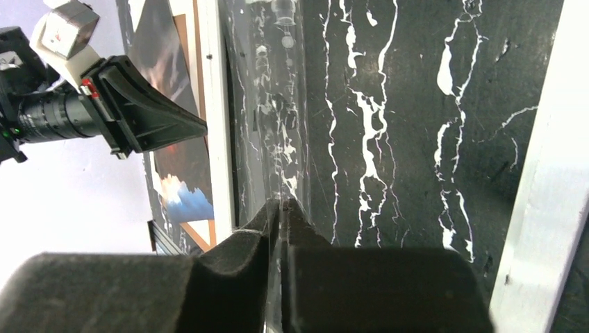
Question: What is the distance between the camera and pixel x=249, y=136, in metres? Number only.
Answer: 0.348

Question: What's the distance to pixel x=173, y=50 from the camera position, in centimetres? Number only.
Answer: 46.5

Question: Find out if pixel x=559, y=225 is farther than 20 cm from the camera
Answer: nope

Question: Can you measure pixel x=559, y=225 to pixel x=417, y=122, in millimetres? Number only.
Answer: 90

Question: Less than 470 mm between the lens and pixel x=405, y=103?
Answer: yep

